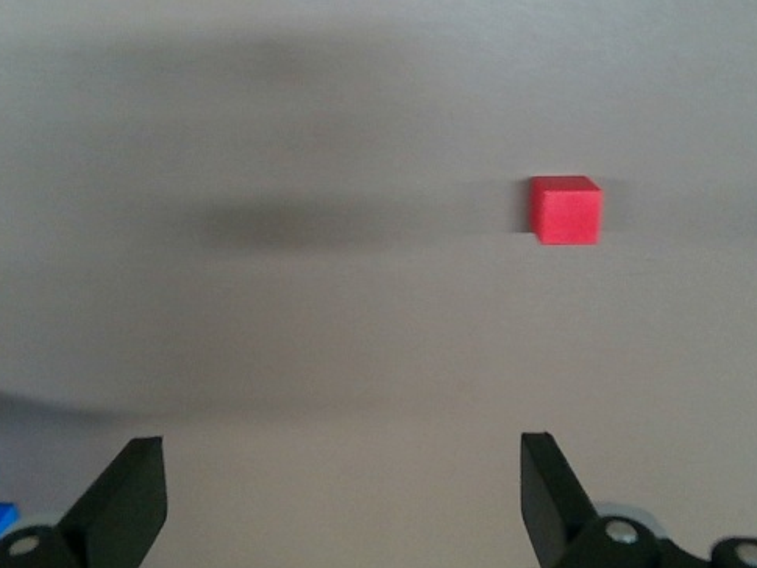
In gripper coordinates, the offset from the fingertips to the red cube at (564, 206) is 0.123 metres to the right, 0.047 metres up and 0.209 metres forward.
